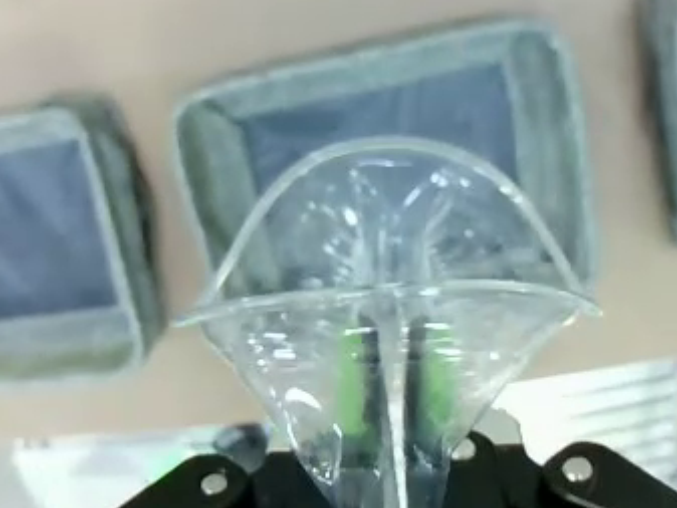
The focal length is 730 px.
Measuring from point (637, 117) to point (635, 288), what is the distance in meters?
0.151

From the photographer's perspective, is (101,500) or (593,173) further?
(101,500)

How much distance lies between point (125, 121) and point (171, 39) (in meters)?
0.080

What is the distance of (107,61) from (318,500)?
54.6 centimetres

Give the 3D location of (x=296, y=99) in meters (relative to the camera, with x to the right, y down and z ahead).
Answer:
(-0.033, -0.120, 0.569)

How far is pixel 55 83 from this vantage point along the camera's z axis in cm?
58.6

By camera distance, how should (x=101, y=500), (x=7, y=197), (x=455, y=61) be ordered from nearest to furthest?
1. (x=455, y=61)
2. (x=7, y=197)
3. (x=101, y=500)

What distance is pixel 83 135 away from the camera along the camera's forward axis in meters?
0.520

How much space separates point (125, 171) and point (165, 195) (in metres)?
0.045

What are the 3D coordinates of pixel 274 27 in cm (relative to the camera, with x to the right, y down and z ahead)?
(-5.1, -17.7, 56.0)

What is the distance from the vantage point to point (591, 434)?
826 millimetres

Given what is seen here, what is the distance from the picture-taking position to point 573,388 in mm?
802

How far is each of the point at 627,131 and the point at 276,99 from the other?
286mm

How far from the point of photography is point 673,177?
0.539 m

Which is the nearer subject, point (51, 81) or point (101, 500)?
point (51, 81)

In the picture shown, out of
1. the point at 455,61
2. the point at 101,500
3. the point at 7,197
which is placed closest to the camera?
the point at 455,61

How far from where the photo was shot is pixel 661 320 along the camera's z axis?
2.039 feet

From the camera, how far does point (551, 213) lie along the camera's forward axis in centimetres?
57.8

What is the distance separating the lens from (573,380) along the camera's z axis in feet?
2.621

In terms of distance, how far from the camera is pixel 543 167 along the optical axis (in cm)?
57.0

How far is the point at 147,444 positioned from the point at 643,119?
664 millimetres

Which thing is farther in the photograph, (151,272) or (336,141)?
(151,272)

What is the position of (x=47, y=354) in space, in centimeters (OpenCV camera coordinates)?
(-27.0, 9.7, 64.9)
